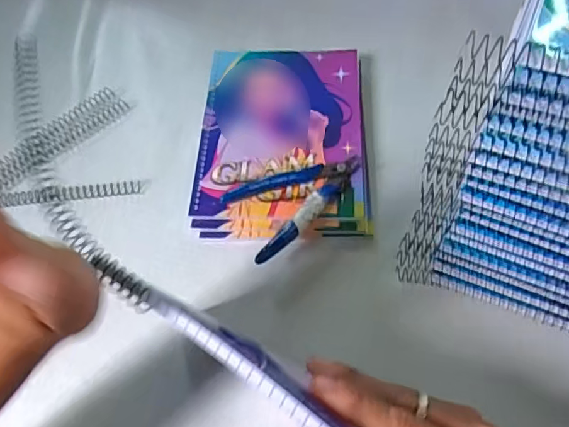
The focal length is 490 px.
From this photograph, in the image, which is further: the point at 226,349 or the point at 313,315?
the point at 313,315

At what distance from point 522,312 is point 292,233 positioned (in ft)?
0.58

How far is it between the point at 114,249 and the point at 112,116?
0.517ft

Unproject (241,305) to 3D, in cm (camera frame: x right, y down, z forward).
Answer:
(-3.4, 7.2, 38.4)

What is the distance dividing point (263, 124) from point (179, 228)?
129mm

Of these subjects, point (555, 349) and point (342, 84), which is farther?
point (342, 84)

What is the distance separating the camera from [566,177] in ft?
0.88

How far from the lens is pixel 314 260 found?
1.314ft

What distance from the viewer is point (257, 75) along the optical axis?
1.602 ft

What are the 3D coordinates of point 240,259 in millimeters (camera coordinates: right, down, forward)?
(-37, 38, 402)

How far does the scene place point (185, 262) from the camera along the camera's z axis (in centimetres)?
40.4

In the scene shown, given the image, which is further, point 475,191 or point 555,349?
point 555,349

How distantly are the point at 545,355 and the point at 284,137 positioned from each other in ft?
0.90

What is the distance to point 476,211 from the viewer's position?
1.027ft

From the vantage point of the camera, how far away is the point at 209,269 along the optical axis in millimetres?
401

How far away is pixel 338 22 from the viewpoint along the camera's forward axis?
572 millimetres

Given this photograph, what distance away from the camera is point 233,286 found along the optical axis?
39.3 cm

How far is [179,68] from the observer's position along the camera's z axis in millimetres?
521

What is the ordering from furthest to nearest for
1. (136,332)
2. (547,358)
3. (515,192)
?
(136,332) > (547,358) > (515,192)

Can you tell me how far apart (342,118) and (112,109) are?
0.23m

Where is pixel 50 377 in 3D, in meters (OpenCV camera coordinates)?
(-0.172, 0.121, 0.359)

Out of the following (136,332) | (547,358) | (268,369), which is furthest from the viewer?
(136,332)

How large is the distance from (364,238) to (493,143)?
155mm
